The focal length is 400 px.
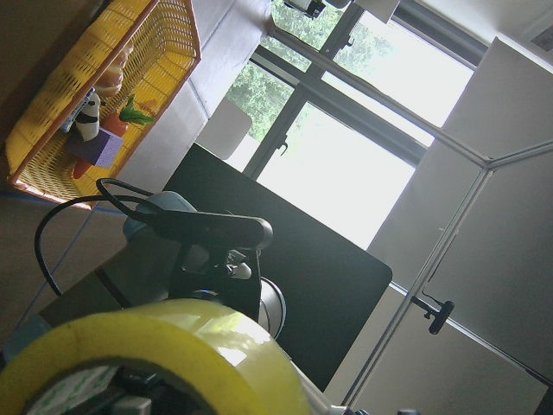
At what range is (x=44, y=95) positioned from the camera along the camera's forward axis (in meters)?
0.56

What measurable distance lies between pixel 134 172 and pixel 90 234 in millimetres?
195

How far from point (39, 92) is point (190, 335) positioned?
0.55 m

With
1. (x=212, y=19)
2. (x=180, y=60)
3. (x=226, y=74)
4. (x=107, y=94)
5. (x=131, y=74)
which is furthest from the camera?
(x=226, y=74)

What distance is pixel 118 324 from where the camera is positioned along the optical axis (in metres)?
0.16

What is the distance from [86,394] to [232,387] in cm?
6.5

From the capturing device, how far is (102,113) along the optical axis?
74.0 cm

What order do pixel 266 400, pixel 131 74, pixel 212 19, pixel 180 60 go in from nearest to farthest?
pixel 266 400 → pixel 131 74 → pixel 180 60 → pixel 212 19

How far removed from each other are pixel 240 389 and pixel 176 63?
803 millimetres

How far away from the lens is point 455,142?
4.521 feet

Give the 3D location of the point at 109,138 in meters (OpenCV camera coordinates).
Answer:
(-0.290, -0.123, 0.696)

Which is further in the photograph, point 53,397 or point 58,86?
point 58,86

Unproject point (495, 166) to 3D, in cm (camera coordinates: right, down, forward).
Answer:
(73.2, -14.6, 134.6)

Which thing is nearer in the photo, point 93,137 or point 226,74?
point 93,137

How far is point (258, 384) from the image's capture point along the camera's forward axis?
0.522 feet

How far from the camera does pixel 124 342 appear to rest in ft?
0.53

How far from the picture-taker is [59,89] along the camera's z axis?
553 millimetres

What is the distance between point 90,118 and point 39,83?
0.09 m

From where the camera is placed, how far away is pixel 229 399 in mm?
152

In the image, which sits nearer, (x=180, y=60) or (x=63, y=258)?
(x=180, y=60)

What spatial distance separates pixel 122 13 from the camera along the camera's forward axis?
58.1 cm

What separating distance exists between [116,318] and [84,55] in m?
0.52

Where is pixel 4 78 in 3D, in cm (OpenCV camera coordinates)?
(-34.2, -16.5, 50.1)
